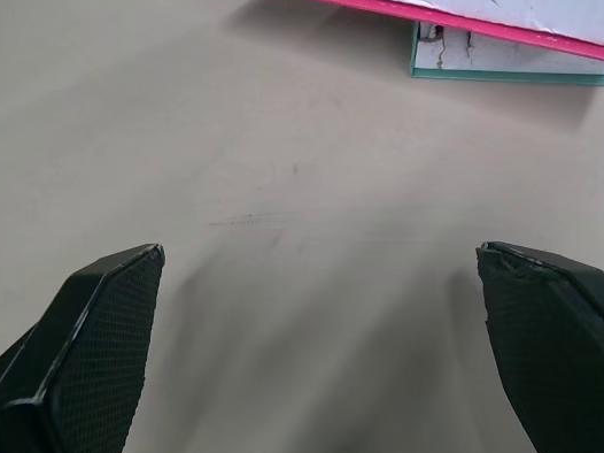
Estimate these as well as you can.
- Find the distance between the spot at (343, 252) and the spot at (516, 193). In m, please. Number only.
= 0.057
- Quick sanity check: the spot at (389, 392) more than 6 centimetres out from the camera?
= Yep
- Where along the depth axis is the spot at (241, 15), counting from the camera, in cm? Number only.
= 21.9
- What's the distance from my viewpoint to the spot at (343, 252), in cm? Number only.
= 13.0
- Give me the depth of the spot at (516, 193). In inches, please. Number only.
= 5.5
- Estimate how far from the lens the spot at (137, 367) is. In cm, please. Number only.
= 8.3
